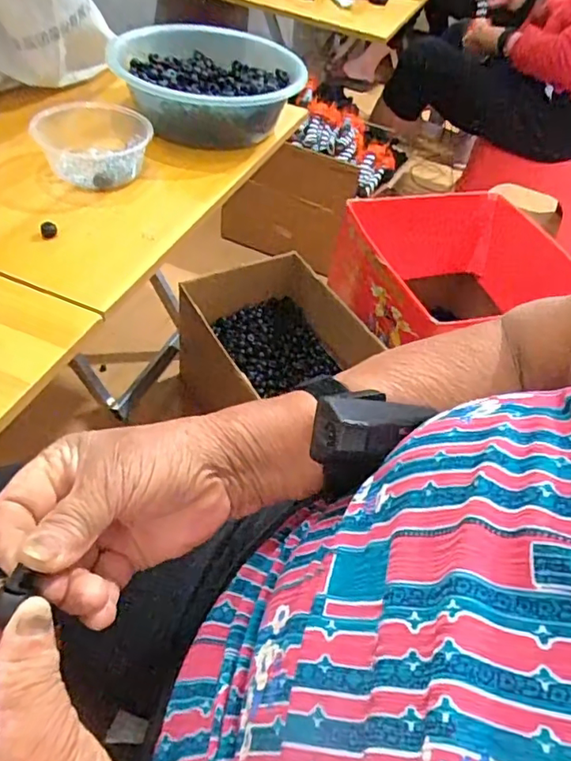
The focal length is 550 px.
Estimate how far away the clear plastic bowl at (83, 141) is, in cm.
69.4
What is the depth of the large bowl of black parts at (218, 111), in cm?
79.8
